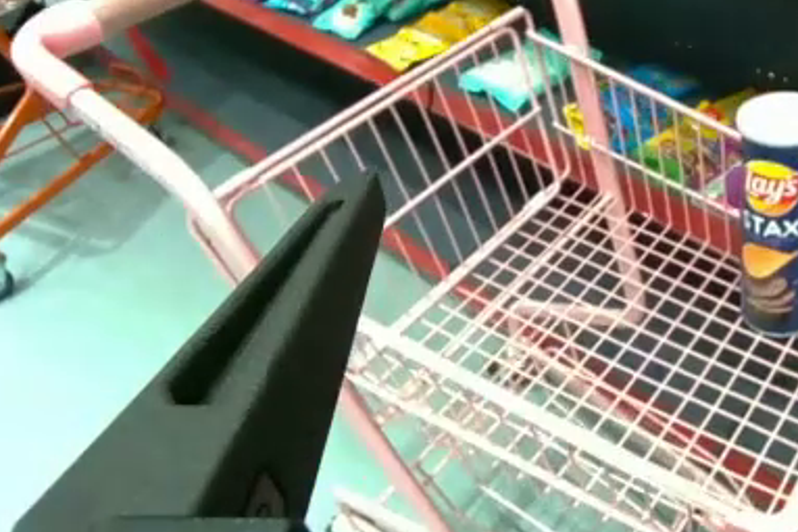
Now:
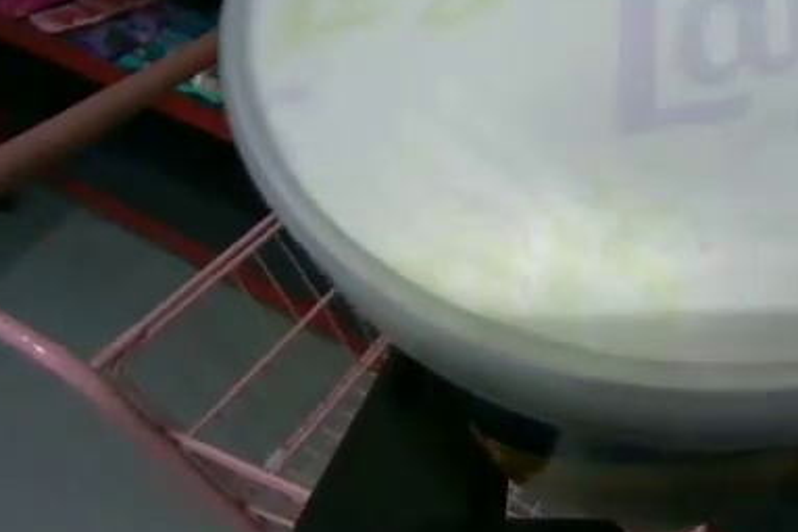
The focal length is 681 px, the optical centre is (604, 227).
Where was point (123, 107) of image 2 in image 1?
out of view
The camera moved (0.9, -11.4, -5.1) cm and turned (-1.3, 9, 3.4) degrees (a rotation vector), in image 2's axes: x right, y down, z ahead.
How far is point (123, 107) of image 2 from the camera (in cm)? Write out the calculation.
Match in image 1: out of view, so can't triangulate
Depth ≈ 54.2 cm
